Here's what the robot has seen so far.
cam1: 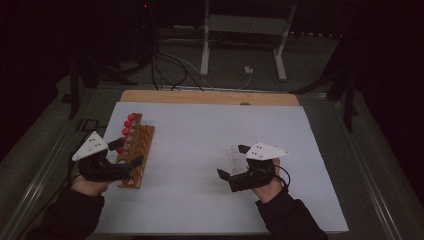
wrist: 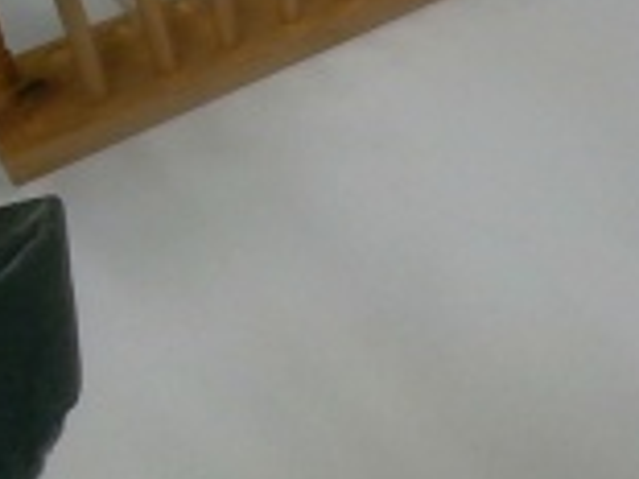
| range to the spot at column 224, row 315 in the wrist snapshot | 312 millimeters. |
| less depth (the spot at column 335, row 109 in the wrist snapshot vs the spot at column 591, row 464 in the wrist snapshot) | The spot at column 591, row 464 in the wrist snapshot. |
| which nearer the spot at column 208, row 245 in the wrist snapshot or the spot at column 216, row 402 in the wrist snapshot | The spot at column 216, row 402 in the wrist snapshot. |
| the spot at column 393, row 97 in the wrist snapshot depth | 381 millimeters. |
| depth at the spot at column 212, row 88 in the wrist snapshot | 389 millimeters. |
